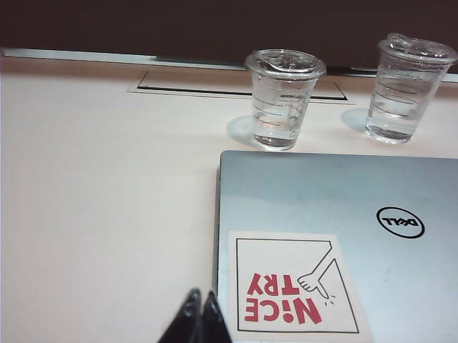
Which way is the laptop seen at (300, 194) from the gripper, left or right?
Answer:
right
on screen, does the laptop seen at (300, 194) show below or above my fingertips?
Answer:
above
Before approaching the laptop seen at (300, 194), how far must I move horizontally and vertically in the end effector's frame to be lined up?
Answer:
7.2 centimeters to the right and 9.3 centimeters down
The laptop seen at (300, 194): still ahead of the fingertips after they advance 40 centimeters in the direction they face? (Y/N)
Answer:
N
